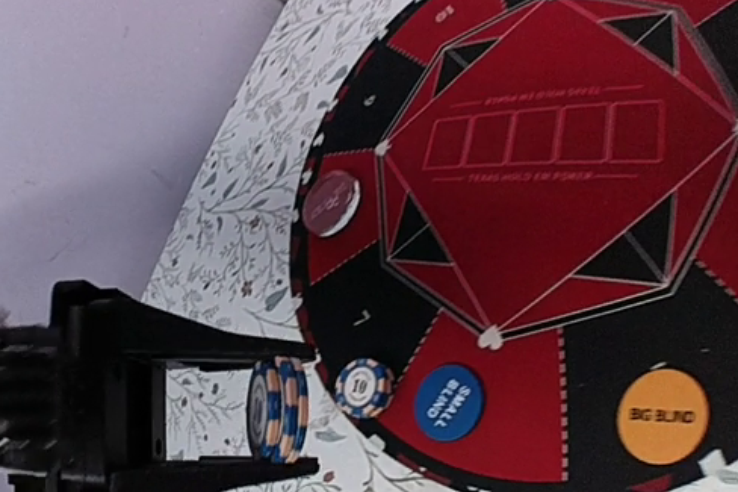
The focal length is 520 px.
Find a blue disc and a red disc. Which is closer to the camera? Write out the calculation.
Blue disc: at (451, 397), depth: about 30.9 cm
Red disc: at (333, 199), depth: about 44.5 cm
Compare the depths: 30.9 < 44.5
Answer: blue disc
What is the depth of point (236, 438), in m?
0.45
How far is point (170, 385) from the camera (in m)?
0.56
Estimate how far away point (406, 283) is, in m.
0.37
